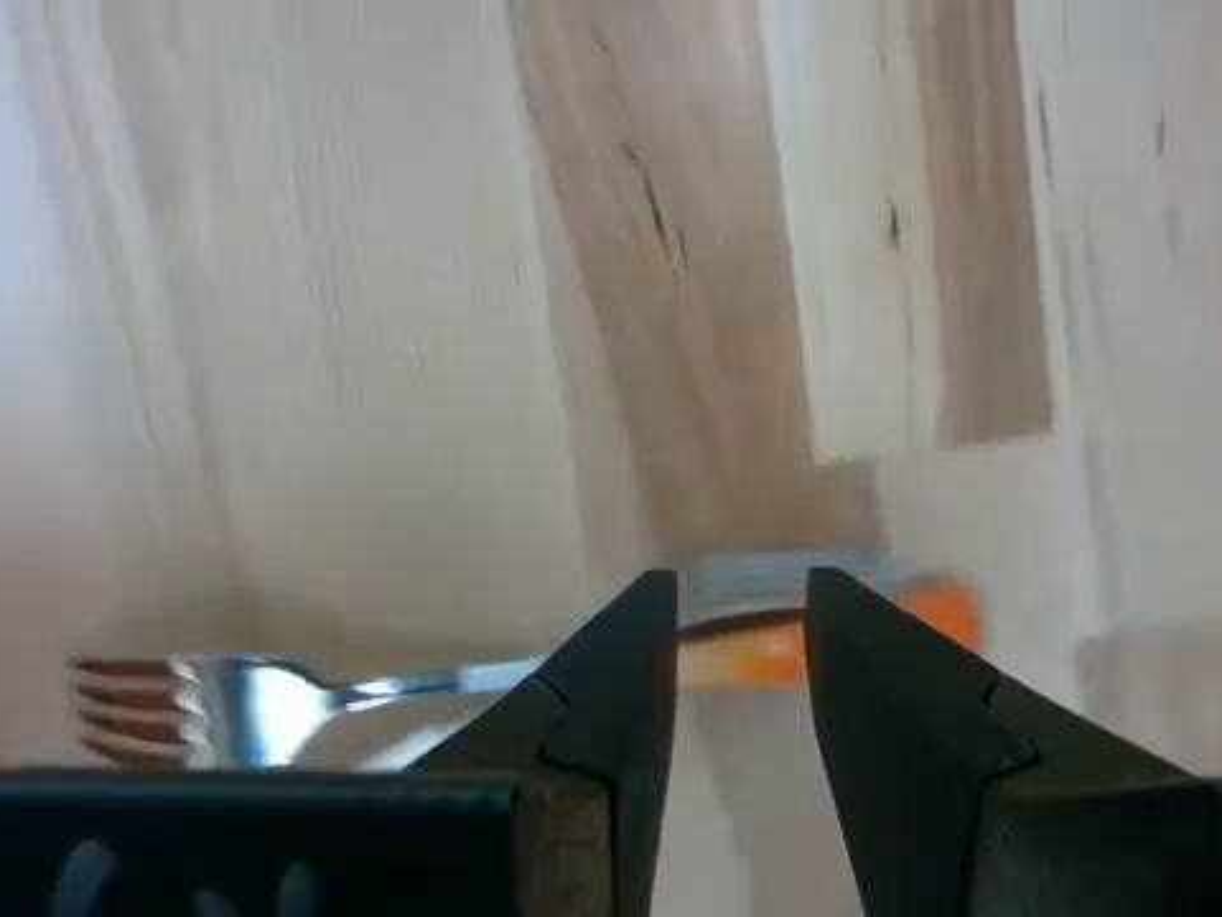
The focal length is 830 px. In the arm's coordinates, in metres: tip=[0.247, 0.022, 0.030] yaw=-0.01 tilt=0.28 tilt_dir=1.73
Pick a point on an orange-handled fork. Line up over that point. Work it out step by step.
Orange-handled fork: pixel (243, 694)
Spot straight below the gripper: (745, 553)
Error right in the picture ≈ -0.092 m
Error up in the picture ≈ -0.025 m
Picture right, in the arm's axes = (cos(yaw), sin(yaw)) = (cos(-0.01), sin(-0.01)) = (1.000, -0.010)
Picture up, in the arm's axes = (-sin(yaw), cos(yaw)) = (0.010, 1.000)
Move = error right × picture right + error up × picture up = -0.092 × (1.000, -0.010) + (-0.025) × (0.010, 1.000) = (-0.092, -0.024) m
New position = tip + move = (0.247, 0.022) + (-0.092, -0.024) = (0.155, -0.002) m
Length of the move = √((-0.092)² + (-0.024)²) = 0.095 m
Lined up before moving (within 0.02 m)? 0.095 ≥ 0.02, so no
